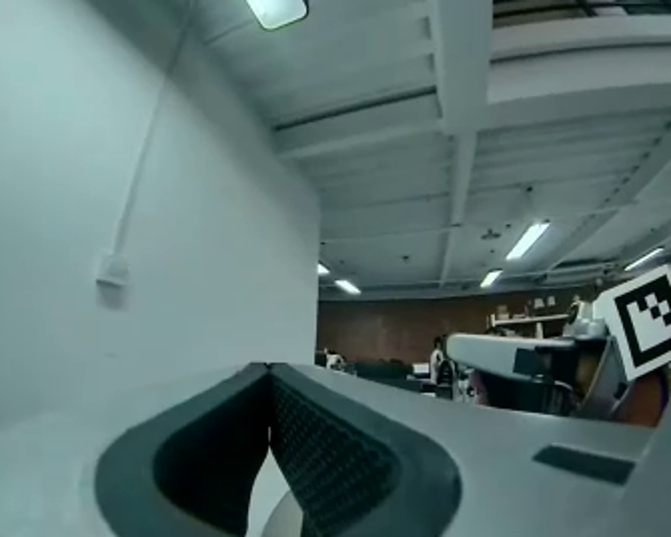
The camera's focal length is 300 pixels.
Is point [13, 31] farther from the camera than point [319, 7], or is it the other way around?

point [319, 7]

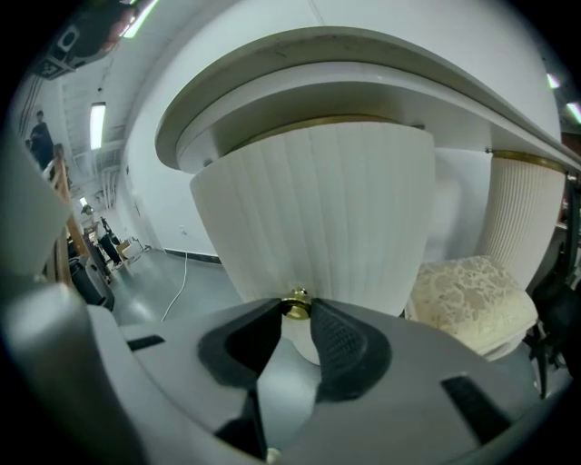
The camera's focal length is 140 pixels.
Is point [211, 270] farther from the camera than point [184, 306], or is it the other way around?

point [211, 270]

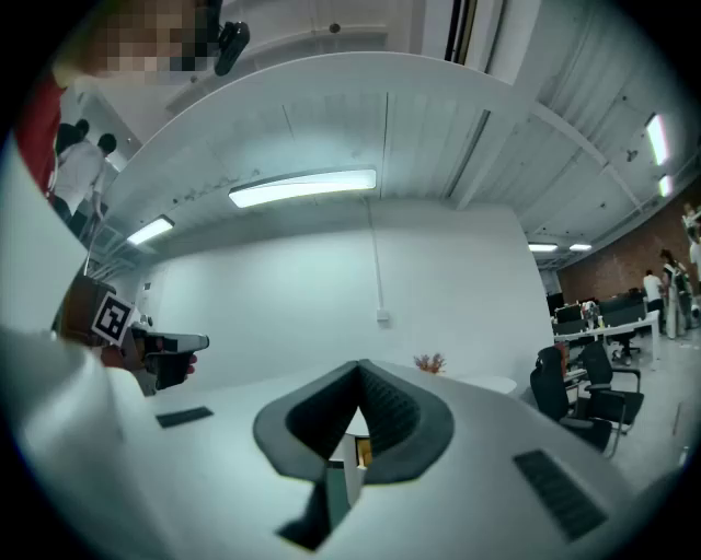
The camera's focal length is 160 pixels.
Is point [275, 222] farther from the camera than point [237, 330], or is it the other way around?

point [275, 222]

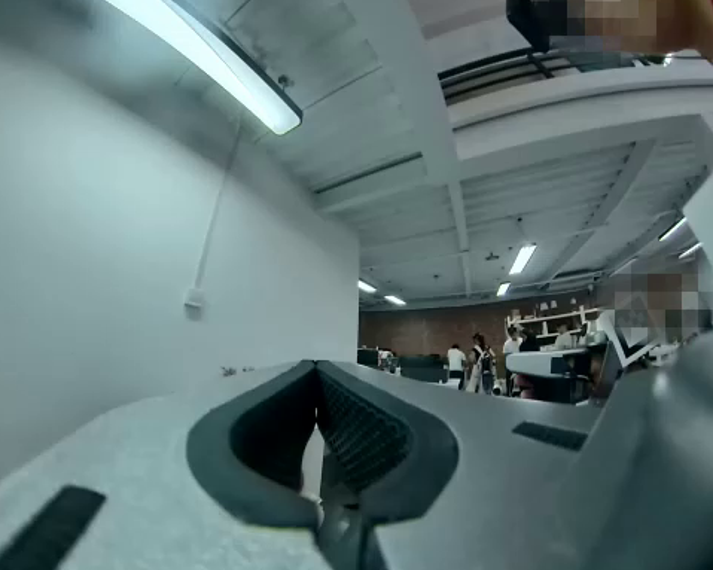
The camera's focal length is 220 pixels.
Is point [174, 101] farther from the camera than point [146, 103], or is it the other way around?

point [174, 101]

